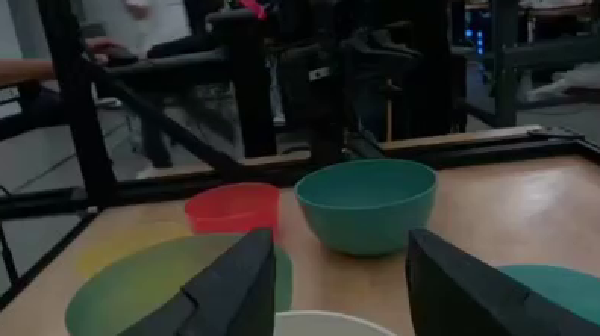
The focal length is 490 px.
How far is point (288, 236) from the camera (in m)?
0.582
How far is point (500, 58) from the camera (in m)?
2.246
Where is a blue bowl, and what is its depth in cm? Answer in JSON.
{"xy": [378, 186], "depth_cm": 60.8}
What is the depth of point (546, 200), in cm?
58.6
